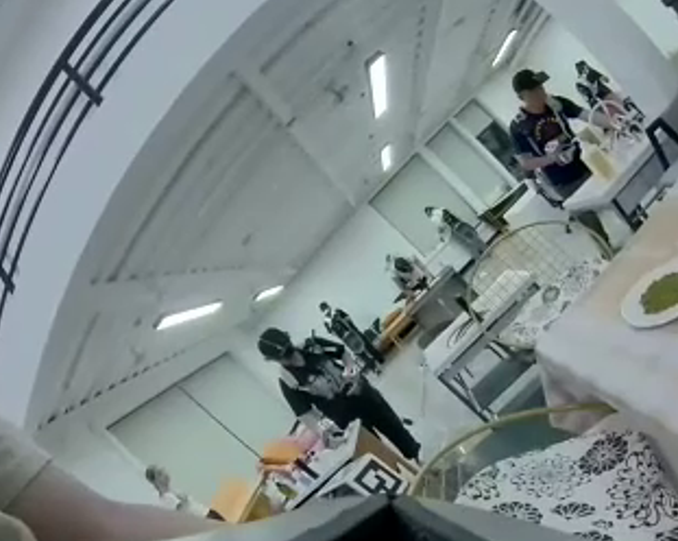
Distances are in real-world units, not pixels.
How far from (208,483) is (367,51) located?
508.4 cm

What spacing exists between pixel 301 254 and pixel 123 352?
287.0cm

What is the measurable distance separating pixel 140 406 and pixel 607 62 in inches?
216.17

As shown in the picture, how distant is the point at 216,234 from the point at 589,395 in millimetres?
3521

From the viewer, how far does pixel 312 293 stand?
5.158m

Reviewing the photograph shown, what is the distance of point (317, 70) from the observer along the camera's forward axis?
2647mm

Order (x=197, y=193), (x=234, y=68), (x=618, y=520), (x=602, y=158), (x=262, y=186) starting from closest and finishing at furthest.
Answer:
(x=618, y=520)
(x=602, y=158)
(x=234, y=68)
(x=197, y=193)
(x=262, y=186)

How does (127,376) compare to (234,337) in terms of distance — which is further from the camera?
(234,337)

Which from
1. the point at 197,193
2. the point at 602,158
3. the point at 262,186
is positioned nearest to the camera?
the point at 602,158

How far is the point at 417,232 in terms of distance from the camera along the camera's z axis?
5086 millimetres

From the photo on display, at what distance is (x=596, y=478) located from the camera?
14.27 inches

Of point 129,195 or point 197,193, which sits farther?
point 197,193

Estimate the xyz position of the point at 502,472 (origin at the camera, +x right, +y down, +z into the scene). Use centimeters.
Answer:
(28.8, 35.8, 47.1)

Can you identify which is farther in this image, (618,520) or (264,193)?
(264,193)

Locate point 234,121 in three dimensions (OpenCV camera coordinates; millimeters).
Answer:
(-784, -1113, 2424)

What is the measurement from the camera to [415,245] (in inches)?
198.72

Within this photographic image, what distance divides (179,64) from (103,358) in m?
2.908

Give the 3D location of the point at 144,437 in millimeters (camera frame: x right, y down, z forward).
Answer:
(-2455, 1915, 3512)

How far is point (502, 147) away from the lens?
4.866 m

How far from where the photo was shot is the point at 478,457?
1.368 meters

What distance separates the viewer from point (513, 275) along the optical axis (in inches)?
62.20

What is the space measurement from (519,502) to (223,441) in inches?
188.84

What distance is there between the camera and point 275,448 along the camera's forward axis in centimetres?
343.1
